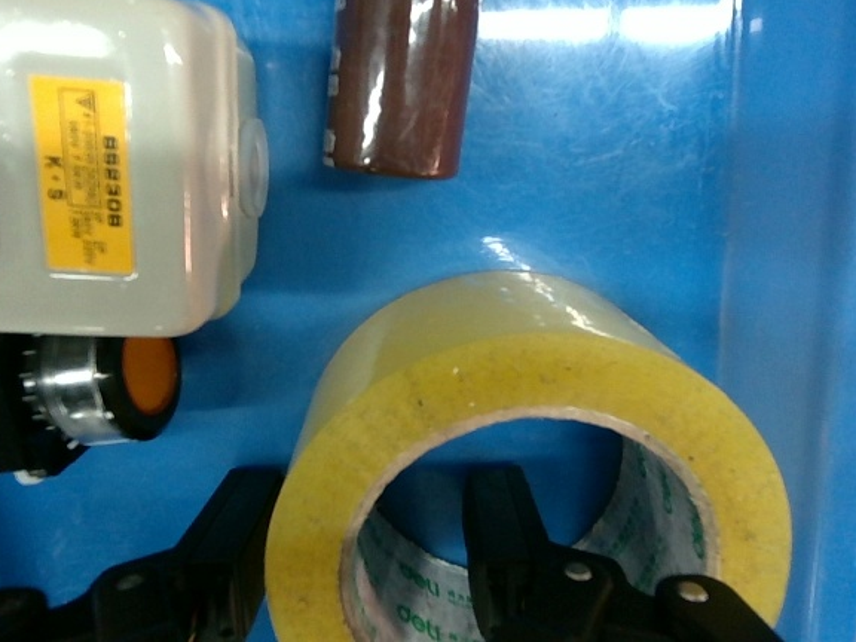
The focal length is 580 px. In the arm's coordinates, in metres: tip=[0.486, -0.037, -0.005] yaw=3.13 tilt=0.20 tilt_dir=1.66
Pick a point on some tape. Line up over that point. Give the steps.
Tape: pixel (470, 352)
Going straight down, the gripper lands at: (374, 509)
Gap right in the picture ≈ 0.022 m
Gap up in the picture ≈ 0.066 m
Picture right, in the arm's axes = (cos(yaw), sin(yaw)) = (cos(3.13), sin(3.13)) = (-1.000, 0.012)
Picture up, in the arm's axes = (-sin(yaw), cos(yaw)) = (-0.012, -1.000)
Move = gap right × picture right + gap up × picture up = 0.022 × (-1.000, 0.012) + 0.066 × (-0.012, -1.000) = (-0.023, -0.066) m
Target = tip + move = (0.486, -0.037) + (-0.023, -0.066) = (0.463, -0.103) m
Distance to move = √((-0.023)² + (-0.066)²) = 0.070 m
Lined up before the move (within 0.02 m)? 0.070 ≥ 0.02, so no
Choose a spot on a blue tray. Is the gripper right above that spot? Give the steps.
Blue tray: pixel (670, 152)
Going straight down, the gripper lands at: (374, 509)
Gap right in the picture ≈ 0.078 m
Gap up in the picture ≈ 0.097 m
Picture right, in the arm's axes = (cos(yaw), sin(yaw)) = (cos(3.13), sin(3.13)) = (-1.000, 0.012)
Picture up, in the arm's axes = (-sin(yaw), cos(yaw)) = (-0.012, -1.000)
Move = gap right × picture right + gap up × picture up = 0.078 × (-1.000, 0.012) + 0.097 × (-0.012, -1.000) = (-0.079, -0.096) m
Target = tip + move = (0.486, -0.037) + (-0.079, -0.096) = (0.407, -0.133) m
Distance to move = √((-0.079)² + (-0.096)²) = 0.124 m
Lined up (within 0.02 m)? 0.124 ≥ 0.02, so no
